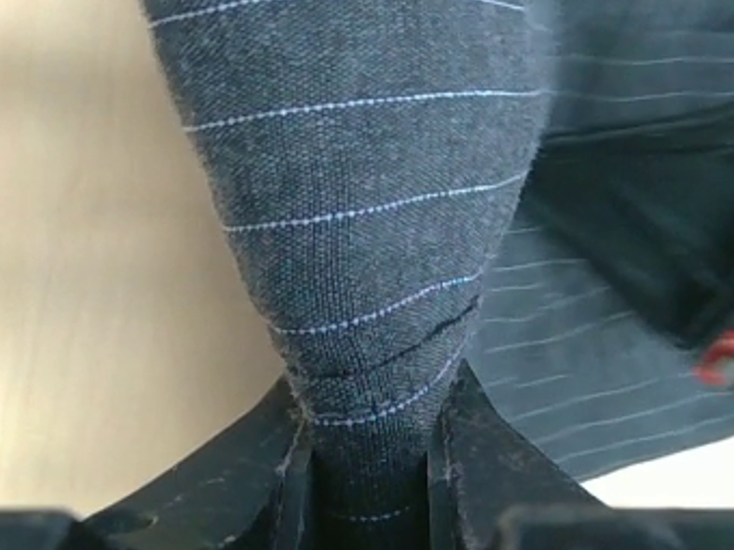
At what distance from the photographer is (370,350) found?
0.318 ft

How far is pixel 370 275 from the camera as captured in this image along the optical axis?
95 mm

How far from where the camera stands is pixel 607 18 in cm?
25.1

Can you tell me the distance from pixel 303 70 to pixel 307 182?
0.039 ft

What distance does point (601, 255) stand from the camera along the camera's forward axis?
24.8cm

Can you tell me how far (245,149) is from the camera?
0.298 feet

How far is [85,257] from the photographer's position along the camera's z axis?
0.23 meters

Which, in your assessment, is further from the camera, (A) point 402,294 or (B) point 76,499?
(B) point 76,499

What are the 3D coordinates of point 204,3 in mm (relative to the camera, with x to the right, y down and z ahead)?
(-17, -28, 88)

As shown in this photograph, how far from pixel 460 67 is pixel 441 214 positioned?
0.02 metres

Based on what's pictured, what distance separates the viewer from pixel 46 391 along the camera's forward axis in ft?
0.77

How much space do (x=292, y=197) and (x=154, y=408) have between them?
0.17 meters

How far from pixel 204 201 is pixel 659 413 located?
0.619 ft

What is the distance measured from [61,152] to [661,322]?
17.2 centimetres

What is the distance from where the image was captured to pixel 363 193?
9.4cm

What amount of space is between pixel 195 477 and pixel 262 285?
0.072ft

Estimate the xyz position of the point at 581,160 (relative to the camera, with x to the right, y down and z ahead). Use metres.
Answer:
(0.062, -0.033, 0.238)

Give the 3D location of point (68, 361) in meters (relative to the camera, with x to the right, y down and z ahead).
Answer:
(-0.081, 0.024, 0.236)

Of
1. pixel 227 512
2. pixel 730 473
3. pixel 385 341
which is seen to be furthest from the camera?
pixel 730 473

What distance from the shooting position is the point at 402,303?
0.10 m

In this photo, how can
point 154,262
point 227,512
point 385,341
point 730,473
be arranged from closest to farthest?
point 227,512 → point 385,341 → point 154,262 → point 730,473

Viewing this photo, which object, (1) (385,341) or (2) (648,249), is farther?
(2) (648,249)

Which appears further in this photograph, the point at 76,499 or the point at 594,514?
the point at 76,499
